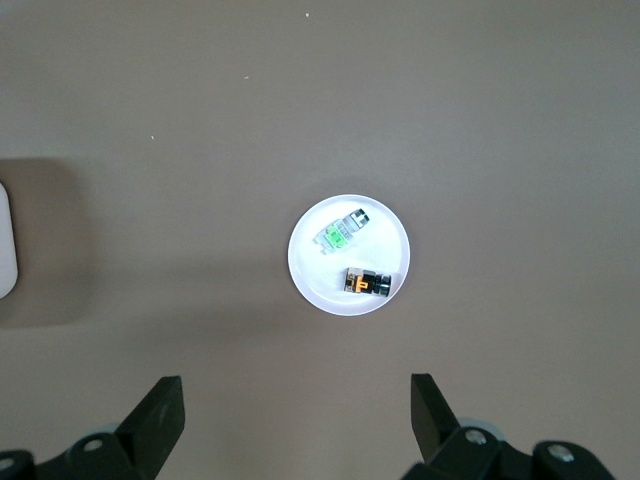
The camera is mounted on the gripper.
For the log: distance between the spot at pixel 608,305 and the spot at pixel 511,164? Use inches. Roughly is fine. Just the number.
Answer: 11
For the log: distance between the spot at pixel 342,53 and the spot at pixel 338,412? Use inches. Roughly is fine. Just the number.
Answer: 22
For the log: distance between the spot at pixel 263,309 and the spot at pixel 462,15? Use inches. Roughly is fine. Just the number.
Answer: 21
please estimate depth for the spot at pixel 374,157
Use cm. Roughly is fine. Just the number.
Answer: 59
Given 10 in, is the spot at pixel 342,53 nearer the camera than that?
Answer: no
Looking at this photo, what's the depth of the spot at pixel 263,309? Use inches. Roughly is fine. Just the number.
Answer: 24
